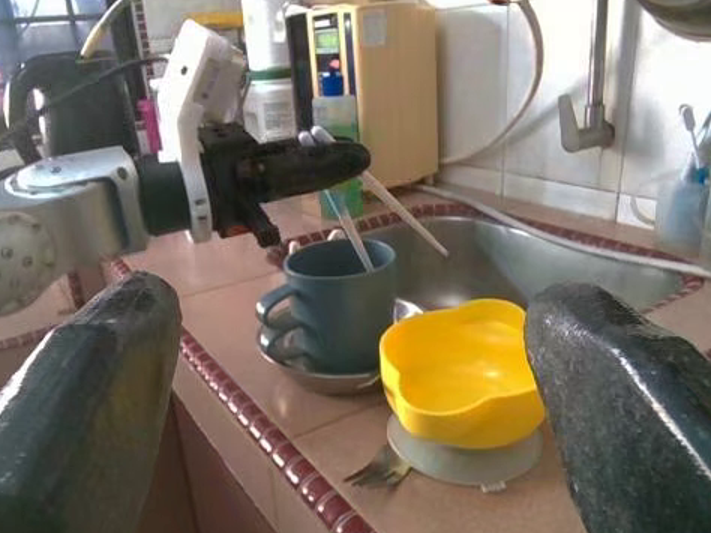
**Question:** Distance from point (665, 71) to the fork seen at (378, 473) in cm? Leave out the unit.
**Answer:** 58.8

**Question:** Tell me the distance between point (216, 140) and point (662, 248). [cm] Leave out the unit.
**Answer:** 55.2

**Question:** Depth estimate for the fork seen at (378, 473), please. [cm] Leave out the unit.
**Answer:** 36.8

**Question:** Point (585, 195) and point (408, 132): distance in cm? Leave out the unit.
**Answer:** 28.3

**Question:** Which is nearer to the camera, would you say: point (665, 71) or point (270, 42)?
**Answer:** point (665, 71)

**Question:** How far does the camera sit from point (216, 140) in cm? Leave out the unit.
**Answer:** 32.4

